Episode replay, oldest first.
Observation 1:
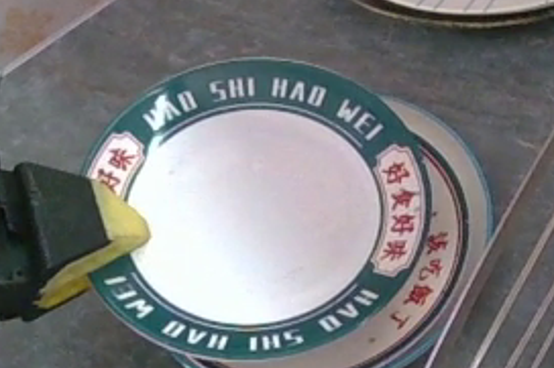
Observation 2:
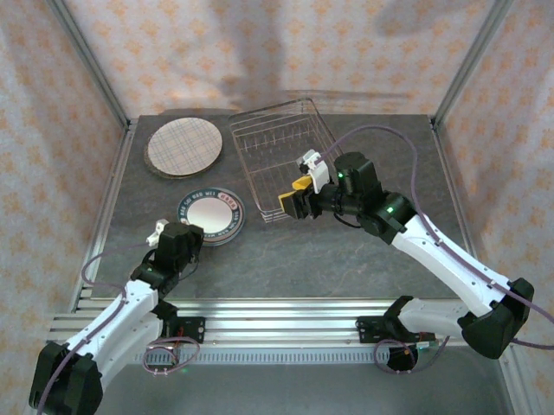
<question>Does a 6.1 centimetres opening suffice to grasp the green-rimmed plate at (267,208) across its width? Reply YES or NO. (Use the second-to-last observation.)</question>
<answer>NO</answer>
